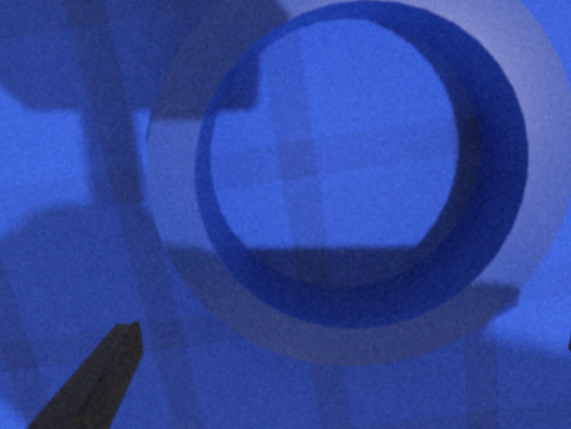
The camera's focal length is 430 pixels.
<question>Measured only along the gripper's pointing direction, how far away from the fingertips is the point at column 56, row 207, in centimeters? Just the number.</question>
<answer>2.4</answer>
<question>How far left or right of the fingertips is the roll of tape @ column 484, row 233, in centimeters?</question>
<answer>3.3 to the right</answer>
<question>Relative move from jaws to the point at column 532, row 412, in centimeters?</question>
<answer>6.5 to the right, 4.4 down, 2.0 forward</answer>
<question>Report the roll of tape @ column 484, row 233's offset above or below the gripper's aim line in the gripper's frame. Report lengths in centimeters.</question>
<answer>2.4 up</answer>
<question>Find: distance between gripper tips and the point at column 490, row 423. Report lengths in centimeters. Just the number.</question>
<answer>7.3</answer>
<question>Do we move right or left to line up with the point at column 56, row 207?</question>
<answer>left</answer>
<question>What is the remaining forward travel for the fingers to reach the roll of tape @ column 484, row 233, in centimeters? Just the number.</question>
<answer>0.9</answer>
